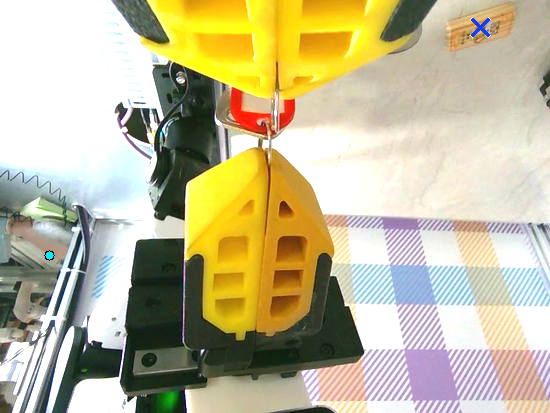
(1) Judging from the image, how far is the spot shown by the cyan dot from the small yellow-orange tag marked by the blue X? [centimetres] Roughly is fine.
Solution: 94 centimetres
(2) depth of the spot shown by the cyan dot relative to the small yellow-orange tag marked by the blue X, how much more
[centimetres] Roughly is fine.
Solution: 46 centimetres
